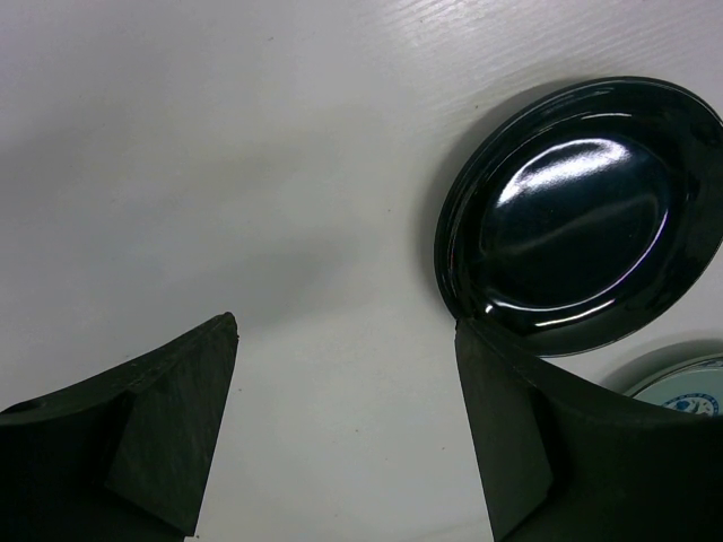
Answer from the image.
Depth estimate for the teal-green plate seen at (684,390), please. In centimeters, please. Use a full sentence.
In this image, the depth of the teal-green plate seen at (684,390) is roughly 29.9 centimeters.
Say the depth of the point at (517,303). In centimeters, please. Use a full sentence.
The camera is separated from the point at (517,303) by 24.6 centimeters.
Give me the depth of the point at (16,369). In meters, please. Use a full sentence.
From the viewpoint of this photo, the point at (16,369) is 0.250 meters away.
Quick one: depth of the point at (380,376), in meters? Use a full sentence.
The point at (380,376) sits 0.277 meters from the camera.
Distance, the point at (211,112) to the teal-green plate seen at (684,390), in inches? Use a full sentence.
The teal-green plate seen at (684,390) lies at a distance from the point at (211,112) of about 13.4 inches.
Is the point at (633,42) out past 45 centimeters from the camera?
No.
